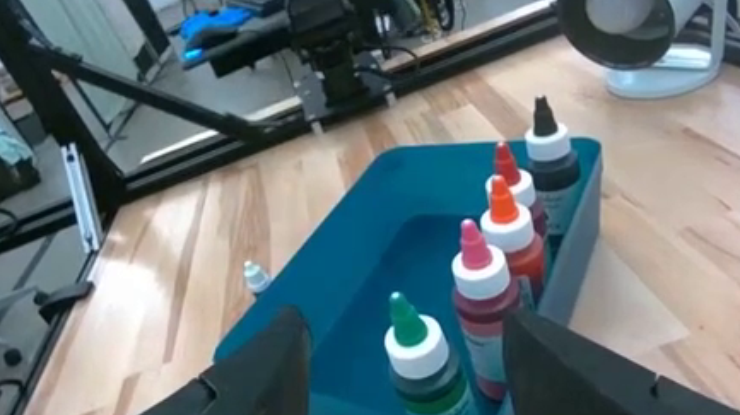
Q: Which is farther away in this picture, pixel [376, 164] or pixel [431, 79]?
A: pixel [431, 79]
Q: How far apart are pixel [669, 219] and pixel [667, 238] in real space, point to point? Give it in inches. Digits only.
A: 0.8
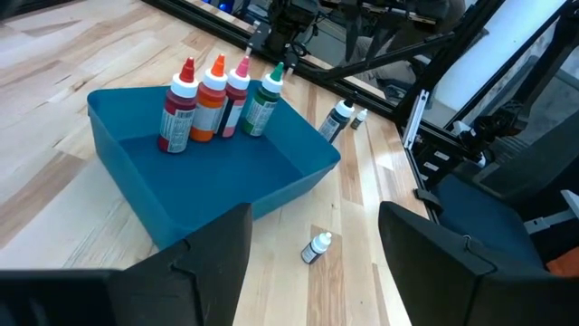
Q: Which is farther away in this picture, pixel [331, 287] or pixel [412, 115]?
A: pixel [412, 115]
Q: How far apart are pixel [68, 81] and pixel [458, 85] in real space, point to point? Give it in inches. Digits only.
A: 144.4
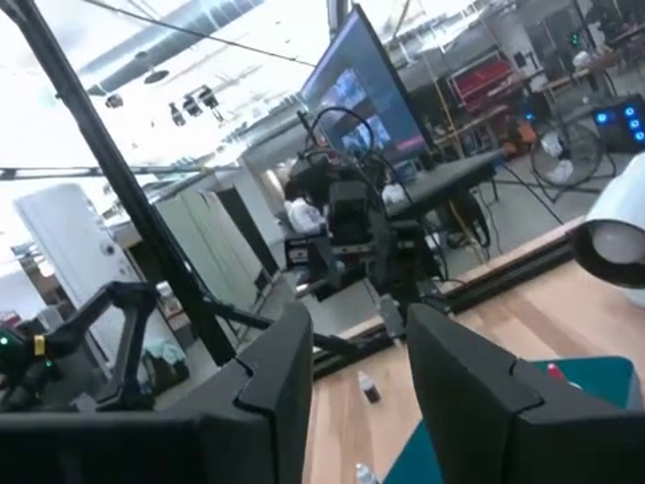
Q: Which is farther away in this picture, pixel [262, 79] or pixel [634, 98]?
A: pixel [262, 79]
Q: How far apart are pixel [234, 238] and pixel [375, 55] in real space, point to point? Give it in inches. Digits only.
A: 166.2
